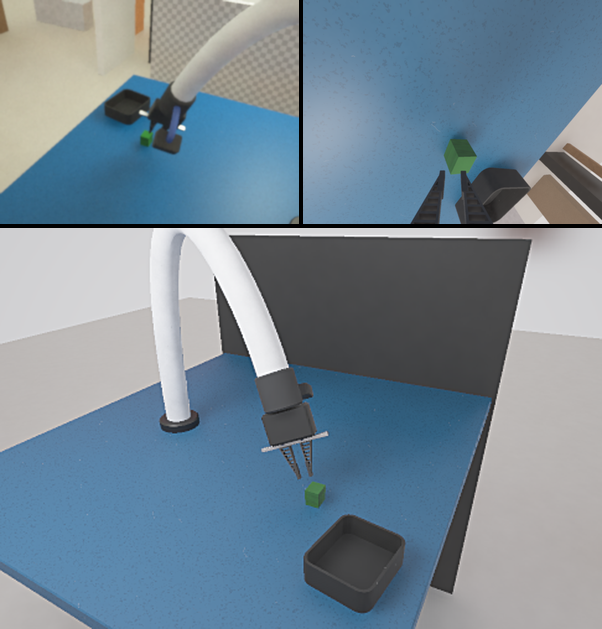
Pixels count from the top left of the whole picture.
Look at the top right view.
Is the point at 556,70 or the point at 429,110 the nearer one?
the point at 429,110

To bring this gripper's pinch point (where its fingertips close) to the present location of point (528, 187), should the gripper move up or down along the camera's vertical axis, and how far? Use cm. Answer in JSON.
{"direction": "down", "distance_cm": 7.2}

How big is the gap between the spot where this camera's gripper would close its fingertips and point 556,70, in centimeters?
17.7

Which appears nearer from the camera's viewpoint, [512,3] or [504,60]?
[512,3]

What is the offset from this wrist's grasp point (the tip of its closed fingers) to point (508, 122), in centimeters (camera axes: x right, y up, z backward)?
(7.9, 4.8, -5.4)

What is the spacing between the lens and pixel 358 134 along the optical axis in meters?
0.13

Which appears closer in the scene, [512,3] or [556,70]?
[512,3]

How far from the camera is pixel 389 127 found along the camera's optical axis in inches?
5.55

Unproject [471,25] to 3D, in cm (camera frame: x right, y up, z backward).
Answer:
(1.6, 7.2, -11.7)

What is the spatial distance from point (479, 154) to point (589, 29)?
20.3 cm

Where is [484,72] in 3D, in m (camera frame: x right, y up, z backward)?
(0.032, 0.041, -0.143)

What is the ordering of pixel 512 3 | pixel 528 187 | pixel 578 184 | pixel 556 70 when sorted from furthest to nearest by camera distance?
1. pixel 578 184
2. pixel 528 187
3. pixel 556 70
4. pixel 512 3

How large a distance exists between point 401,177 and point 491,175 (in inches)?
5.54

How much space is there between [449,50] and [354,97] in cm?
8.9

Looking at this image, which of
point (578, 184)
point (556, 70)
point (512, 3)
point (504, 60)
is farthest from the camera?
point (578, 184)

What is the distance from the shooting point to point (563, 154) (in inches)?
82.16

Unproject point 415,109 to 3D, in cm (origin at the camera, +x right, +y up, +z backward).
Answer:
(-3.7, 0.2, -14.0)

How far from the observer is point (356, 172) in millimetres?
157

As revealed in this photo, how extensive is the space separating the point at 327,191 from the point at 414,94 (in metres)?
0.15

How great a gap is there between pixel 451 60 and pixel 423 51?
2.6 centimetres

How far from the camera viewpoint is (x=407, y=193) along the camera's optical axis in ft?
0.68

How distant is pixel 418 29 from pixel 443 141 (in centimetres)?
12.1

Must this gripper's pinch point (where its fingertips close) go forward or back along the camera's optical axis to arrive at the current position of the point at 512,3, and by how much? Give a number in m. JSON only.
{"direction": "back", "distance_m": 0.027}

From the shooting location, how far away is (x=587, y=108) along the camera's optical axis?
5.671 feet

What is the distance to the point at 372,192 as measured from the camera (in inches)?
7.15

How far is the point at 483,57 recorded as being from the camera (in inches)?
5.31

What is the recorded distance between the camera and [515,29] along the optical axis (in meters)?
0.13
